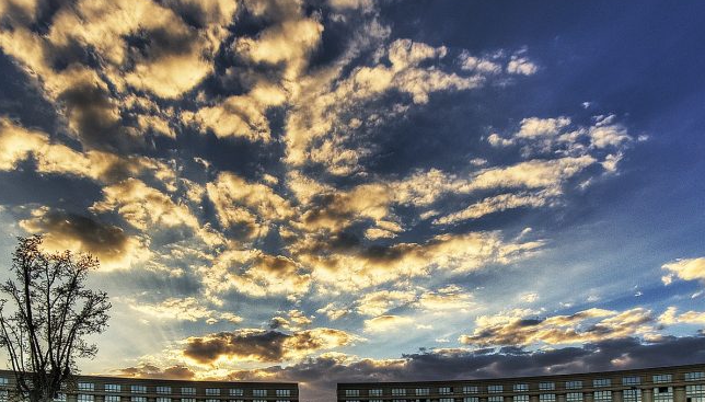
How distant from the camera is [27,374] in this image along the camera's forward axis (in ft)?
162

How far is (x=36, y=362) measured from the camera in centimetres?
4596

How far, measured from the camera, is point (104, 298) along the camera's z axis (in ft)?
159

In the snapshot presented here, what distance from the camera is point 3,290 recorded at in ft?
151

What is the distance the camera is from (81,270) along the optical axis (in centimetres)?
4787

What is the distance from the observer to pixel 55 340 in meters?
47.3

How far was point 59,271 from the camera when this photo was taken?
47.3 metres

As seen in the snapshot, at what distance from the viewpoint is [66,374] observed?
47.3 m
